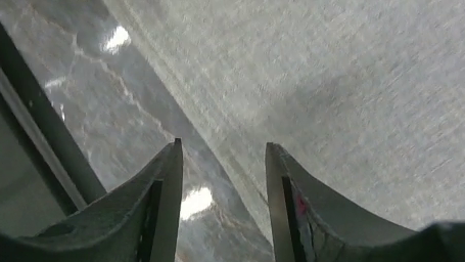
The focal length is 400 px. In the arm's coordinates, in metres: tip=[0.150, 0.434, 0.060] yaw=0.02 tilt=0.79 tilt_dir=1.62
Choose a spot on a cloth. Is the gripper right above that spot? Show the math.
Cloth: at (347, 8)
Spot straight below the gripper: (227, 132)
Offset right in the picture ~ 0.057 m
Offset up in the picture ~ 0.059 m
Picture right, in the arm's axes = (cos(yaw), sin(yaw)) = (cos(0.02), sin(0.02)) = (1.000, 0.020)
Picture up, in the arm's axes = (-sin(yaw), cos(yaw)) = (-0.020, 1.000)
Move = offset right * picture right + offset up * picture up = 0.057 * (1.000, 0.020) + 0.059 * (-0.020, 1.000) = (0.056, 0.060) m
Target = tip + move = (0.150, 0.434) + (0.056, 0.060) = (0.206, 0.494) m
Distance to move = sqrt(0.056**2 + 0.060**2) = 0.082 m
Lined up (within 0.02 m)? 0.082 >= 0.02, so no
